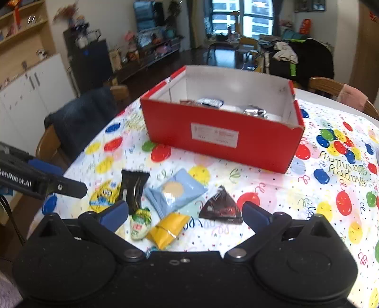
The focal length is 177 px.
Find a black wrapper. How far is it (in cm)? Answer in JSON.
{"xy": [134, 189], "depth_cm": 26.4}
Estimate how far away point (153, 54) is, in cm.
300.2
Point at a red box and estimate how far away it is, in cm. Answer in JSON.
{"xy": [220, 132], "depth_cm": 28.1}
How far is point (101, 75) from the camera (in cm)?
197.0
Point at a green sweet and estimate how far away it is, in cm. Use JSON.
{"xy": [140, 223], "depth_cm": 23.7}
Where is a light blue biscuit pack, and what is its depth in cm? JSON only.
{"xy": [175, 192], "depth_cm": 26.7}
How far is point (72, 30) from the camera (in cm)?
143.7
